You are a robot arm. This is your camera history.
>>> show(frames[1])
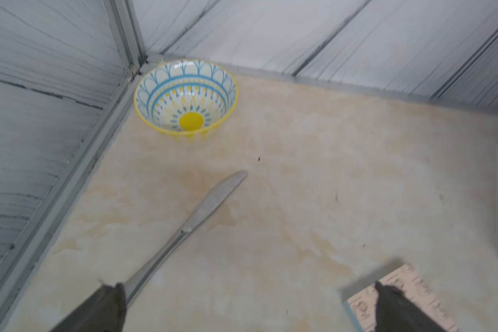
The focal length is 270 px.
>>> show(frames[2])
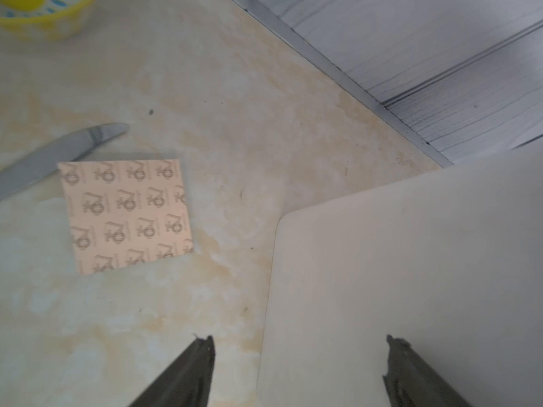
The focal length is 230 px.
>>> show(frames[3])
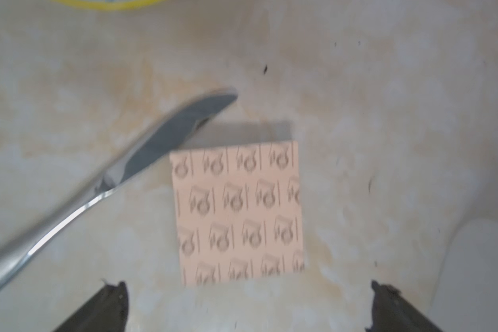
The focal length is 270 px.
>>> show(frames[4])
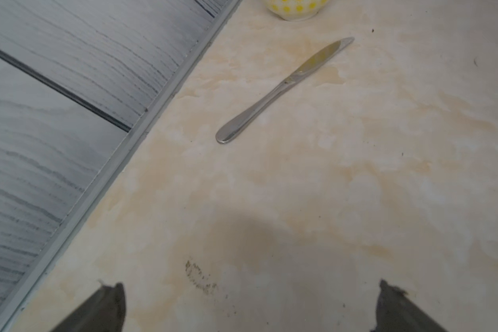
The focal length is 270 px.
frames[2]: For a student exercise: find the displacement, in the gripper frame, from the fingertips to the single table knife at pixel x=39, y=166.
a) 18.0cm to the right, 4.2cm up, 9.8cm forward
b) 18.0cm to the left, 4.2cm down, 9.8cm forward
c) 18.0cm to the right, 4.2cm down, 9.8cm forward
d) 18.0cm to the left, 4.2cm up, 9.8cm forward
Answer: d) 18.0cm to the left, 4.2cm up, 9.8cm forward
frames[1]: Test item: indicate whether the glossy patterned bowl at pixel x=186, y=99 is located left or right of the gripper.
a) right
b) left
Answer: b) left
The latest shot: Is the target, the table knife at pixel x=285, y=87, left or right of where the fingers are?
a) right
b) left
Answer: a) right
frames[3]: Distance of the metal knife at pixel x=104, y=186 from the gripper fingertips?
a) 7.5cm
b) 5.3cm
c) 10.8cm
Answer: c) 10.8cm
